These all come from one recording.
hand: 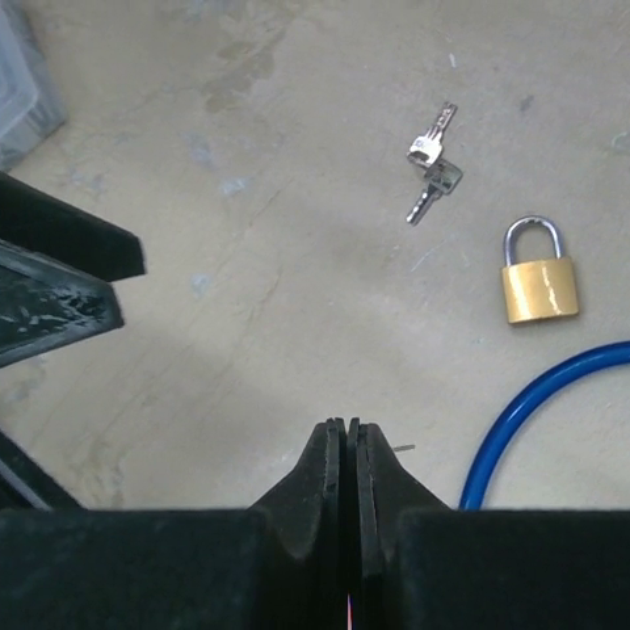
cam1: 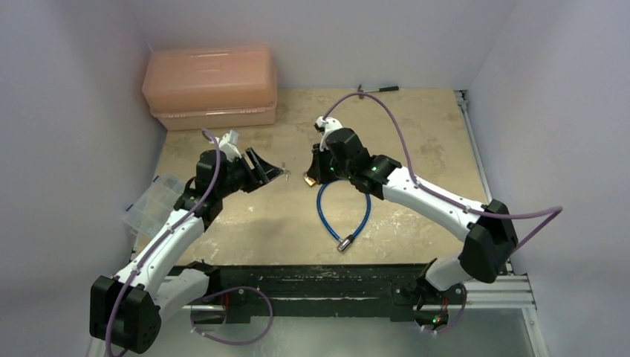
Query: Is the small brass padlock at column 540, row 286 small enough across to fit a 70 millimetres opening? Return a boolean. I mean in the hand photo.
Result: true
